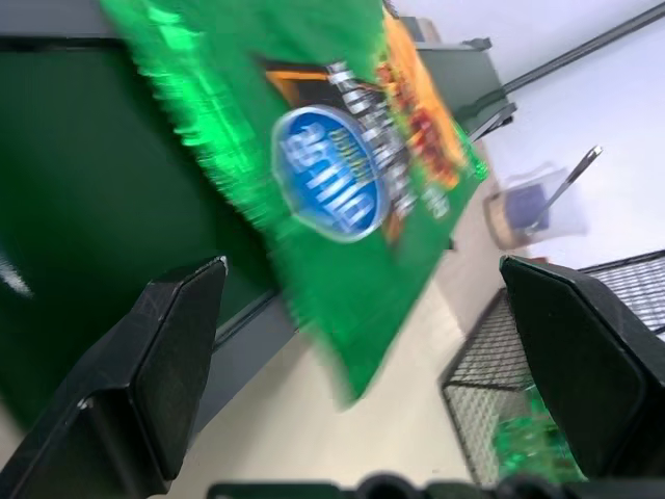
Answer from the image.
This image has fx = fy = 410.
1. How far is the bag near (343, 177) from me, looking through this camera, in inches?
approx. 5.3 in
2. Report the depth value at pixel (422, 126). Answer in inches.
approx. 7.7 in
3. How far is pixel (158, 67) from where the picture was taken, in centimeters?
approx. 10.3 cm
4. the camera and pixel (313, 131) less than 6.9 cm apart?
no
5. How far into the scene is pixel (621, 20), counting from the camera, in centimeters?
approx. 67.2 cm
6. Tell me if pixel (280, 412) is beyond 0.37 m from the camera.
no
